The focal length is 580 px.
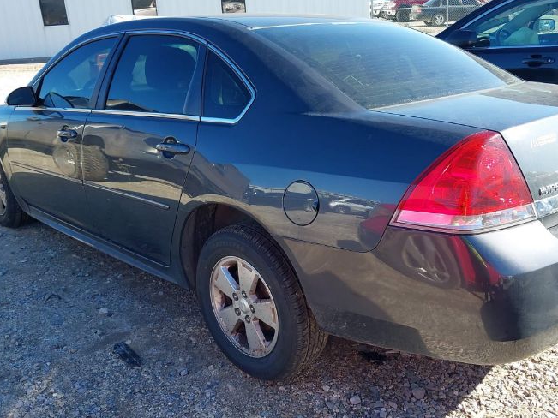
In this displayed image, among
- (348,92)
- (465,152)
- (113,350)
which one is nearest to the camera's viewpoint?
(465,152)

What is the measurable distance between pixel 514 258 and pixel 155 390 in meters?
1.70

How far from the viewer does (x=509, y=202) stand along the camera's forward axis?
1.91 m

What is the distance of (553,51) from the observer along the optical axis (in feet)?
14.7

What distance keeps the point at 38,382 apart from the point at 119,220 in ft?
3.05

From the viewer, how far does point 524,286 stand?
6.11 ft

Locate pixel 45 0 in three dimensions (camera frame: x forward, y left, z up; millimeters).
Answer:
(19706, 7923, 7081)

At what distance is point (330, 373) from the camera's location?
270cm

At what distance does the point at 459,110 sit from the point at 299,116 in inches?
24.6

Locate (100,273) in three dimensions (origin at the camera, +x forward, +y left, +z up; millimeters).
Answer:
(3926, 1193, -433)

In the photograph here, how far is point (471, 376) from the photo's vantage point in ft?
8.59

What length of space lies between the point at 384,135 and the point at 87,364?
188 cm

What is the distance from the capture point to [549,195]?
1.99 m

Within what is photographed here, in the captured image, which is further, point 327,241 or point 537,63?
point 537,63

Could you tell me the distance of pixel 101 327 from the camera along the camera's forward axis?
3.26 m

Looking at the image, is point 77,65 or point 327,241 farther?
point 77,65

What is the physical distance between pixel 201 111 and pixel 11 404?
1.57 meters

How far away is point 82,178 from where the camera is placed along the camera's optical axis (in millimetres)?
3465

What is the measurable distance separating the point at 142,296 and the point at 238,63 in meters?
1.67

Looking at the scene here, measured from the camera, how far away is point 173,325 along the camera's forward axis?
3.24 meters

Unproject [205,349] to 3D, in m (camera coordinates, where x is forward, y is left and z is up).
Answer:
(2.99, 0.38, -0.72)

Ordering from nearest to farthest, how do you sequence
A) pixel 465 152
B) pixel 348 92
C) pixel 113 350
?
1. pixel 465 152
2. pixel 348 92
3. pixel 113 350
